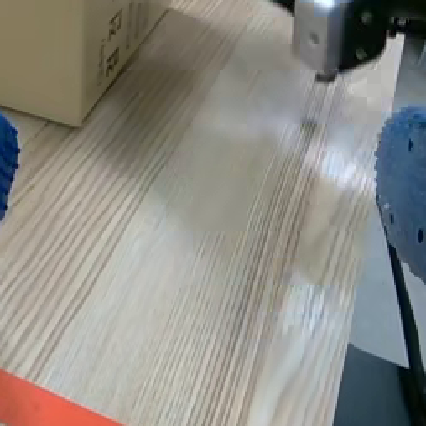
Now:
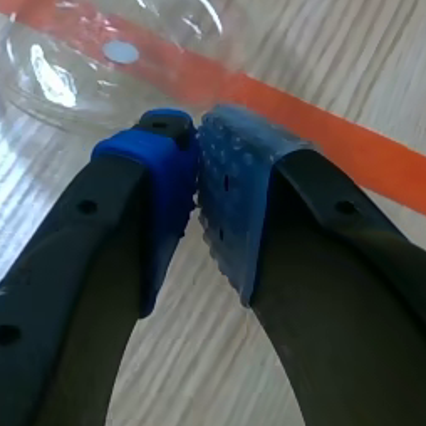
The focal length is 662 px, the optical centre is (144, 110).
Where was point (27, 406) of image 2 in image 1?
on the gripper
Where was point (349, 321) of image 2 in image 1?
on the gripper
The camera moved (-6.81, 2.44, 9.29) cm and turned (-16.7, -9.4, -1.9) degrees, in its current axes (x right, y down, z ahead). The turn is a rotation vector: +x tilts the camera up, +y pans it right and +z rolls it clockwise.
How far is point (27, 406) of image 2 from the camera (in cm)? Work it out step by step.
In image 1: it moves with the camera, so can't triangulate
Depth ≈ 6.5 cm
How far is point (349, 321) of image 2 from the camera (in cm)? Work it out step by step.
In image 1: it moves with the camera, so can't triangulate
Depth ≈ 9.0 cm
